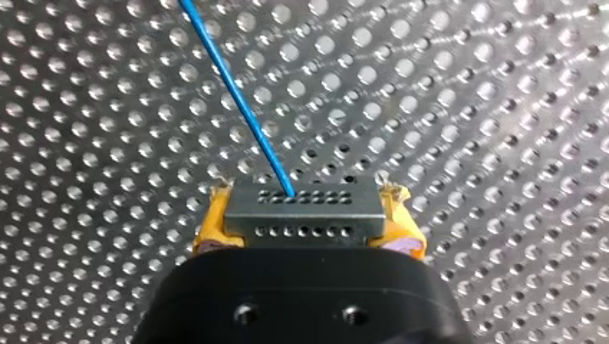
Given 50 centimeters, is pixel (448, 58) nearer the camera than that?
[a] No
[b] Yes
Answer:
b
